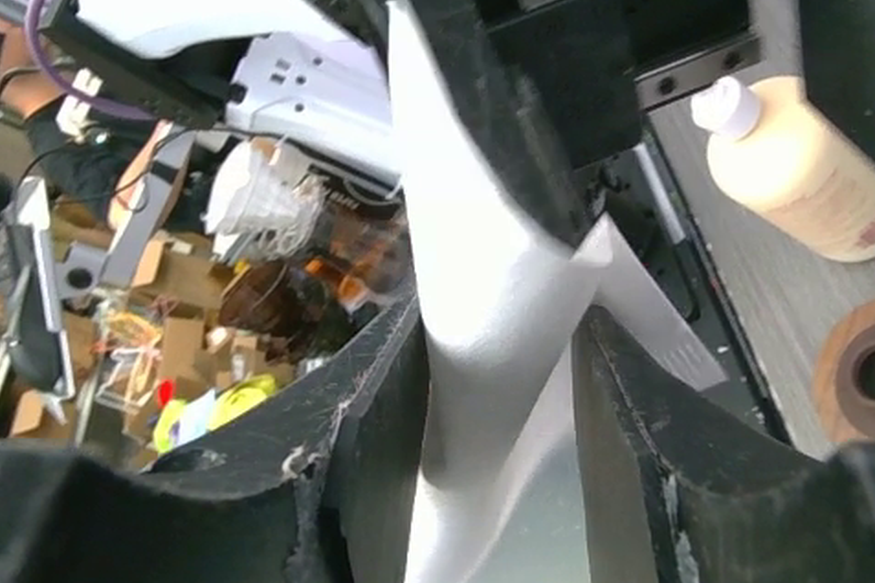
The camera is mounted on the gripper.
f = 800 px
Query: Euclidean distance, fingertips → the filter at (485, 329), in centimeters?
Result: Roughly 2.3cm.
